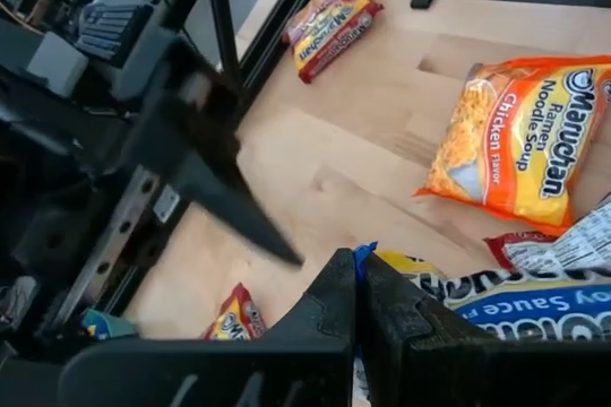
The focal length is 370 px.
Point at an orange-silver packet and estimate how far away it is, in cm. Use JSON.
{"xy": [527, 114], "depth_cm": 26.9}
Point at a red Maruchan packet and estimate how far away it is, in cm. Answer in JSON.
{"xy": [332, 22], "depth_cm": 46.3}
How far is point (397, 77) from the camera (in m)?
0.411
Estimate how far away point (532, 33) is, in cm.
33.1
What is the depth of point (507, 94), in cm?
28.3
